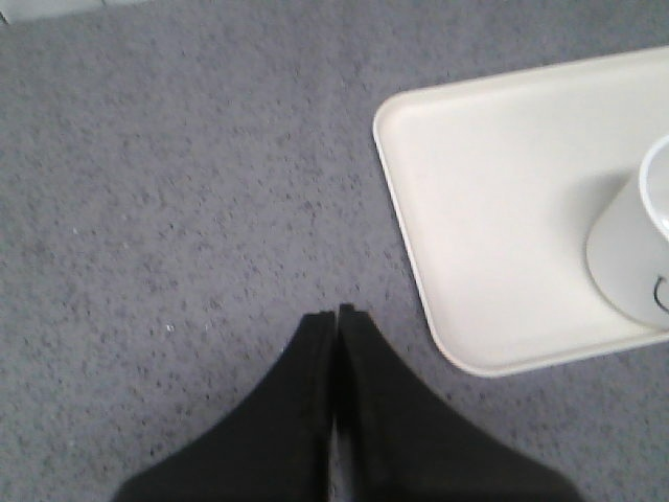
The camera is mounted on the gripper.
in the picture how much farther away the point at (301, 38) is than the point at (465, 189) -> roughly 7.9 cm
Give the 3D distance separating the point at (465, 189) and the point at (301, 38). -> roughly 20.8 cm
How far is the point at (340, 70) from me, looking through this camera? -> roughly 44.6 cm
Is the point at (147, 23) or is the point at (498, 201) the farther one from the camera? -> the point at (147, 23)
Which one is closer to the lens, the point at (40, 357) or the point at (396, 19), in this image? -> the point at (40, 357)
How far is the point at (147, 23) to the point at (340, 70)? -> roughly 18.7 cm
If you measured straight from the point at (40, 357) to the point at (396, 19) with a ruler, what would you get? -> roughly 39.4 cm
